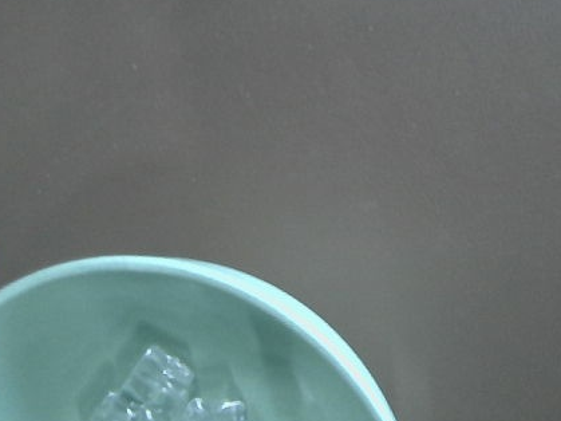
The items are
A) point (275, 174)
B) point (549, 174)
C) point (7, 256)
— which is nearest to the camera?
point (549, 174)

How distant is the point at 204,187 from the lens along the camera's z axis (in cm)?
20.1

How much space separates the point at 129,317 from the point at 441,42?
0.124m

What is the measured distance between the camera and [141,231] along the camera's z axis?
0.208 m

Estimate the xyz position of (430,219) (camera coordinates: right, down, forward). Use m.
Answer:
(0.045, 0.003, 0.185)

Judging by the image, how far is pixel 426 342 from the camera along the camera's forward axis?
18.9 centimetres

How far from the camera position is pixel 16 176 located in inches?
8.54

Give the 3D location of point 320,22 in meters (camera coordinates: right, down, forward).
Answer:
(0.012, -0.057, 0.185)

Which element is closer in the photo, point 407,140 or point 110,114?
point 407,140

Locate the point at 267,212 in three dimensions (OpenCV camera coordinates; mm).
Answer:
(-4, 1, 197)

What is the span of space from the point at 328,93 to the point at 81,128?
83 mm

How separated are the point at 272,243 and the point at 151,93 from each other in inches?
2.44

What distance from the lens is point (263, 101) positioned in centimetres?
19.3

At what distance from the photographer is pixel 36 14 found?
0.682 ft

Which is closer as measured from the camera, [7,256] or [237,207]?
[237,207]

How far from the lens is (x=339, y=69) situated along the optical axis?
0.186 meters

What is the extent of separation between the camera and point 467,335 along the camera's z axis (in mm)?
186

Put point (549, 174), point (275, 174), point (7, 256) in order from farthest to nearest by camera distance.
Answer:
point (7, 256) > point (275, 174) > point (549, 174)

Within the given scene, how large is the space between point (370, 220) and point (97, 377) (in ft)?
0.313

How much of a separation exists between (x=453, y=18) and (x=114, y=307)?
13.2 centimetres

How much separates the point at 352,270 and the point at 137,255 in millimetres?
71

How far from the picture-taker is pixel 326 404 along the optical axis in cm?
18.3
